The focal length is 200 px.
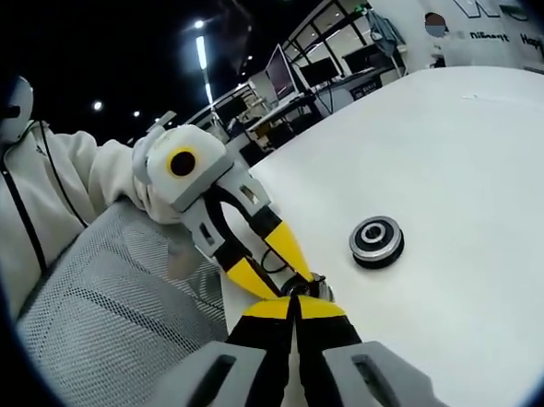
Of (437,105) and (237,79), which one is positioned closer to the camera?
(437,105)

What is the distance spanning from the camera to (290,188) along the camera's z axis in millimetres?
331

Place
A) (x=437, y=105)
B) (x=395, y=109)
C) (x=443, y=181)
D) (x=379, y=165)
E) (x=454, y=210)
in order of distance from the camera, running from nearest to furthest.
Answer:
1. (x=454, y=210)
2. (x=443, y=181)
3. (x=379, y=165)
4. (x=437, y=105)
5. (x=395, y=109)

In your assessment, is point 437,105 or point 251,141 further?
point 251,141

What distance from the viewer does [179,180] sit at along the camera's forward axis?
157 mm

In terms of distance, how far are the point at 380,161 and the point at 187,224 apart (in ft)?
0.817

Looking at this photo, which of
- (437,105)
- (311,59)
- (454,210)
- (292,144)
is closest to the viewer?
(454,210)

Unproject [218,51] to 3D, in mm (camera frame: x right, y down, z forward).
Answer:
(-1175, -3114, 3000)

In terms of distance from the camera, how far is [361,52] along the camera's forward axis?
223.5 cm

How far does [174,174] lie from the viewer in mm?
151

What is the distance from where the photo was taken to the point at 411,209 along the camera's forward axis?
0.145 m

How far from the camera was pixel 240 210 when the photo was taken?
6.87 inches

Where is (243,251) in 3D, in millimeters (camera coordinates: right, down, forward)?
(-23, 39, 152)

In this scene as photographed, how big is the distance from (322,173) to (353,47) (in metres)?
3.948

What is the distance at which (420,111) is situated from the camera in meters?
0.277

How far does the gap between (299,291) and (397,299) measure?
7.1 centimetres

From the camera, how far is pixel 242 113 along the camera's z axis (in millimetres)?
3679

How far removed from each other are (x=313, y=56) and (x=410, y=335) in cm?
516.6

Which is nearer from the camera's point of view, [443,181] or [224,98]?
[443,181]

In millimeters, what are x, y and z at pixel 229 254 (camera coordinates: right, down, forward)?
(-34, 40, 148)

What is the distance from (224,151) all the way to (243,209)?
0.186ft

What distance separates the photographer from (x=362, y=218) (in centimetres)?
17.8

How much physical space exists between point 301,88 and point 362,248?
747mm
